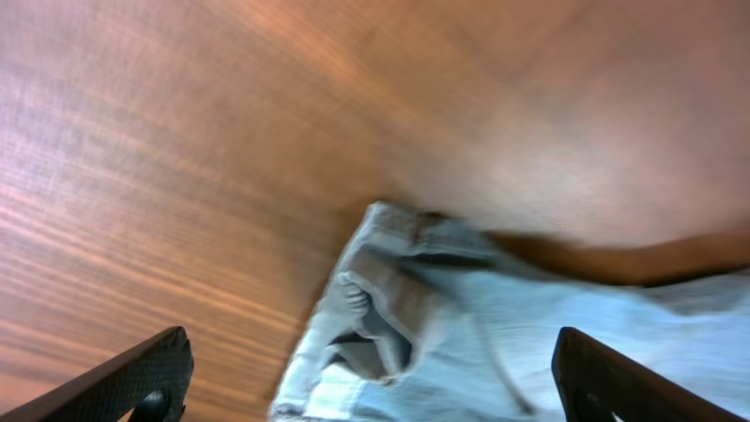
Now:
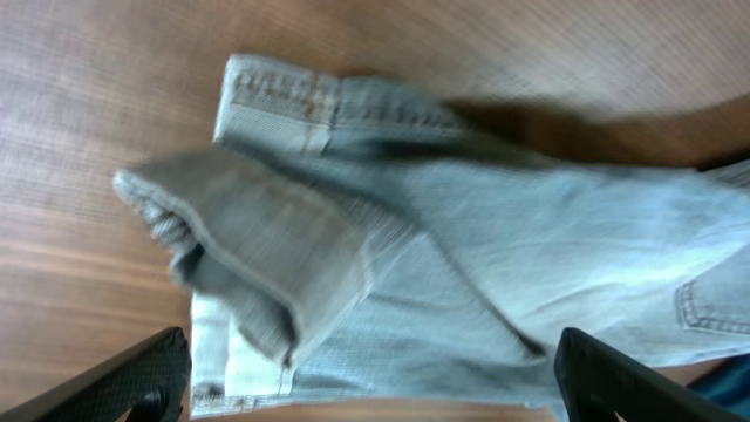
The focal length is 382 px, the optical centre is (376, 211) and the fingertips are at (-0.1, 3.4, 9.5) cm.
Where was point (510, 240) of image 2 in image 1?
[517, 322]
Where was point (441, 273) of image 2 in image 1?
[472, 339]
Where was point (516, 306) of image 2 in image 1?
[516, 369]
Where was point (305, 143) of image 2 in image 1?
[408, 254]
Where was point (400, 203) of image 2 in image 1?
[452, 293]
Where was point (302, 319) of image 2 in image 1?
[415, 354]
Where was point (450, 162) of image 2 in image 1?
[487, 271]
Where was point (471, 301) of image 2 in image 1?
[488, 361]
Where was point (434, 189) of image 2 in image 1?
[476, 286]
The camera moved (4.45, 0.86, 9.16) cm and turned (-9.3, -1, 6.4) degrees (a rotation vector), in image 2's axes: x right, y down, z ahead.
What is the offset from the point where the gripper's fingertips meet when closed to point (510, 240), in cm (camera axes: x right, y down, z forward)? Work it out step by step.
Match in image 1: (517, 322)
Lens distortion: small, but there's too little parallax to triangulate reliably
Depth ≈ 16.8 cm
Right of the camera = (x - centre x) * depth / focal length = (510 - 376) * 16.8 / 382 = 5.9 cm
Down from the camera = (y - centre y) * depth / focal length = (240 - 211) * 16.8 / 382 = 1.3 cm
From the fingertips = (right, down, depth) - fingertips = (5.9, 1.3, 16.8) - (-0.1, 3.4, 9.5) = (6.0, -2.1, 7.3) cm
Would closing now pinch that exact spot? no
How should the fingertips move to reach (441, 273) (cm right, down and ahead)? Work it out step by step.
Match in image 1: (472, 339)
Lens distortion: small
Corrected for the turn = (472, 339) rotated by (9.3, 1, -6.4) degrees = (485, 262)
Parallax in x = 485 - 441 = 44 px
Pixels from centre = 485 - 376 = 109 px
Depth = (focal length * move right - pixels from centre * move ahead) / parallax = (382 * 4.45 - 109 * 9.16) / 44 = (1699.9 - 998.44) / 44 = 701.46 / 44 = 15.9 cm
Right of the camera = (x - centre x) * depth / focal length = (441 - 376) * 15.9 / 382 = 2.7 cm
Down from the camera = (y - centre y) * depth / focal length = (273 - 211) * 15.9 / 382 = 2.6 cm
From the fingertips = (right, down, depth) - fingertips = (2.7, 2.6, 15.9) - (-0.1, 3.4, 9.5) = (2.8, -0.8, 6.4) cm
Would closing now pinch that exact spot? no
